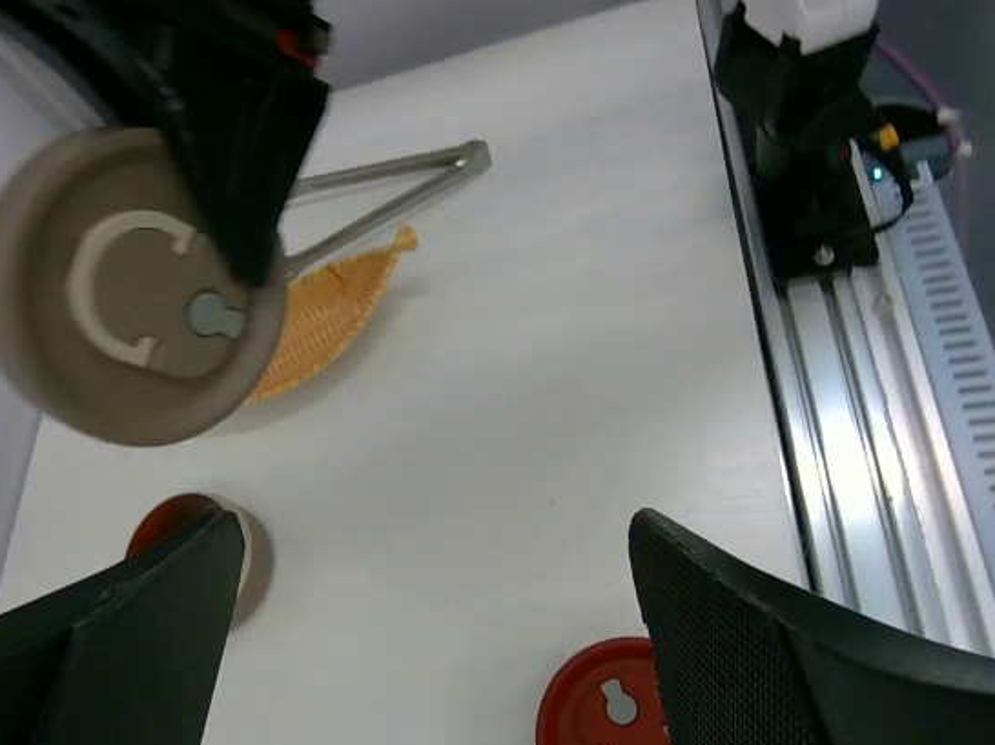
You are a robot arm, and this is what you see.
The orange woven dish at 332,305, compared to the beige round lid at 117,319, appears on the right side in the image.
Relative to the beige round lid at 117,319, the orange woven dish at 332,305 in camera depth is farther.
